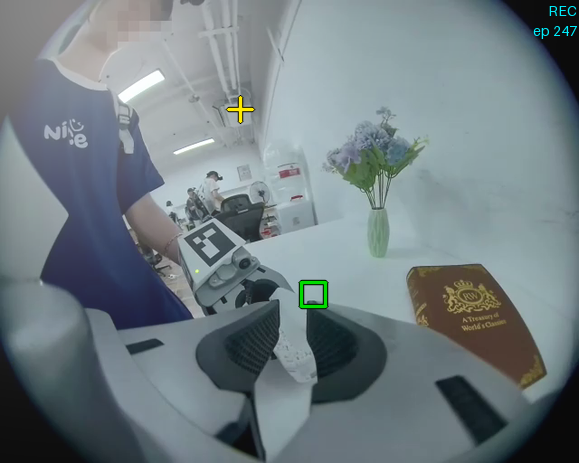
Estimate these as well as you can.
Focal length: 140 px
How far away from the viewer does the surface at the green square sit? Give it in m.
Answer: The range from the camera to the surface at the green square is 0.27 m.
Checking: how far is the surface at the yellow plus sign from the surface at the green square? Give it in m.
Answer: The actual distance between the surface at the yellow plus sign and the surface at the green square is close to 3.57 m.
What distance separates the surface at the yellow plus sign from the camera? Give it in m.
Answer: The camera sees the surface at the yellow plus sign at a depth of 2.23 m.
